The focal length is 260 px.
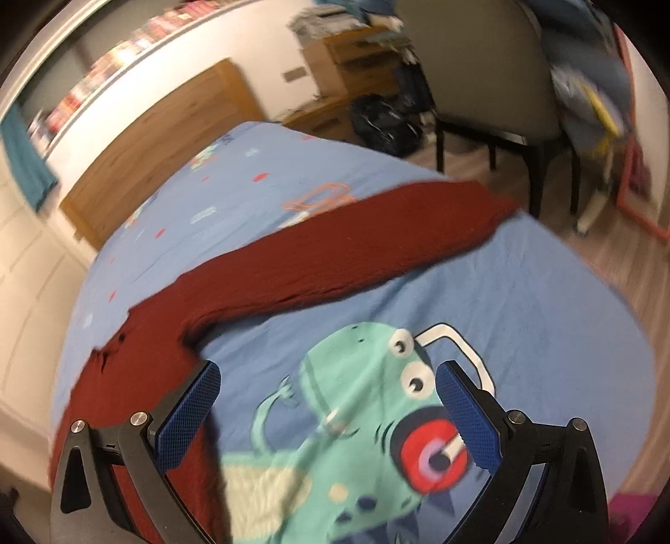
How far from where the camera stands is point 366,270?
9.89 inches

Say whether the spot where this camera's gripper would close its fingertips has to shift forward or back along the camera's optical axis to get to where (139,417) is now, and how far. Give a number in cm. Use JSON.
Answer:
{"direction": "back", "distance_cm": 7.0}

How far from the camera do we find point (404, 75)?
41.35 inches

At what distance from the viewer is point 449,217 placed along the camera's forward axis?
0.831 feet

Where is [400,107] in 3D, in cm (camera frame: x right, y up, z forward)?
(42.8, 107.8, 127.2)

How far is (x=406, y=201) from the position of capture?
293 mm

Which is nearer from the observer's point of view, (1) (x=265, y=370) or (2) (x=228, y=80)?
(1) (x=265, y=370)

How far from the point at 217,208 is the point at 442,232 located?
1.680ft

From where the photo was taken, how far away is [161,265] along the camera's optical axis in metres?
0.506

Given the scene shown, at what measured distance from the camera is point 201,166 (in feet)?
3.637

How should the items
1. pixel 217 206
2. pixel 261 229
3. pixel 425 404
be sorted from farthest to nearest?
pixel 217 206
pixel 261 229
pixel 425 404

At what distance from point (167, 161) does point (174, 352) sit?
1.644 meters

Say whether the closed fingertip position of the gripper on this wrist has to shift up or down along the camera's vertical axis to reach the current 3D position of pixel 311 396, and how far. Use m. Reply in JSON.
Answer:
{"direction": "down", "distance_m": 0.054}

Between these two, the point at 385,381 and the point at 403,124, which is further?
the point at 403,124

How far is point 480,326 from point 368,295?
105 millimetres

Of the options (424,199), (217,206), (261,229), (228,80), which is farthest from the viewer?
(228,80)

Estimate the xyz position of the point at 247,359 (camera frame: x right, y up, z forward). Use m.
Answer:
(-0.085, -0.076, 0.253)

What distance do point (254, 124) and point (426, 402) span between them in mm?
1522

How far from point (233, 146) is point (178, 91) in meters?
0.724

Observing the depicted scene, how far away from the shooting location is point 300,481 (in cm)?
15.7

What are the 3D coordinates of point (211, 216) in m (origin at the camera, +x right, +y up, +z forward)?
(-0.273, 0.157, 0.545)

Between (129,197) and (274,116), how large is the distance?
1.152 metres

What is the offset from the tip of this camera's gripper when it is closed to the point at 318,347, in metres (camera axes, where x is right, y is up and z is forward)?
(-0.011, -0.018, 0.095)

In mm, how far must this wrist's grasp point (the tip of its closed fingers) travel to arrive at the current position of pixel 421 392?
85

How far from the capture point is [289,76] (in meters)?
1.339

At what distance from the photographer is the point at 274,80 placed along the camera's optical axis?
132.1 centimetres

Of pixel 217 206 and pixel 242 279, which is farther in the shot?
pixel 217 206
